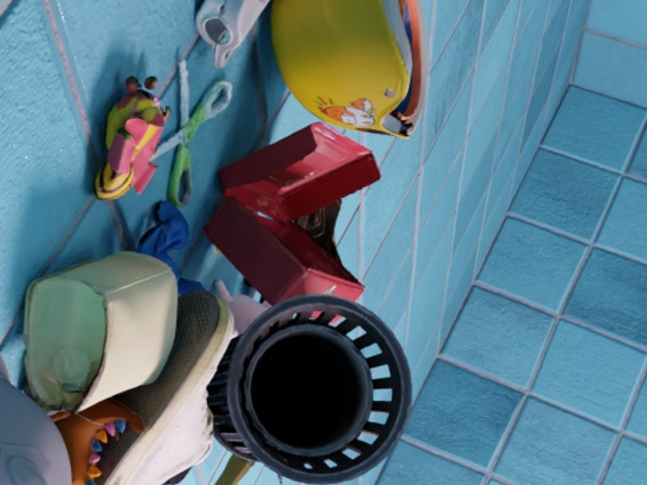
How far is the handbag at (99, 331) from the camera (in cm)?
96.9
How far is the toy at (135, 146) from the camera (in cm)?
95.6
